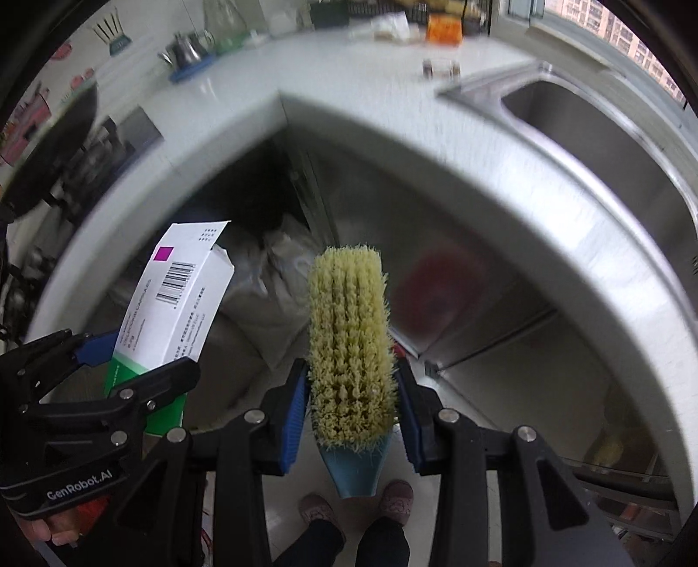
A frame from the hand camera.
Operator: What is the distance between the camera and point (271, 134)? Report lengths in centimeters. Number only.
Robot: 26.3
Operator: So how far away from us is the scrubbing brush in this picture? Report lengths in centimeters. Number only. (Use 'none' if it's out of view.)
Robot: 10.9
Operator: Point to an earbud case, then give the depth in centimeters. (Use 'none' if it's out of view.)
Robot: none
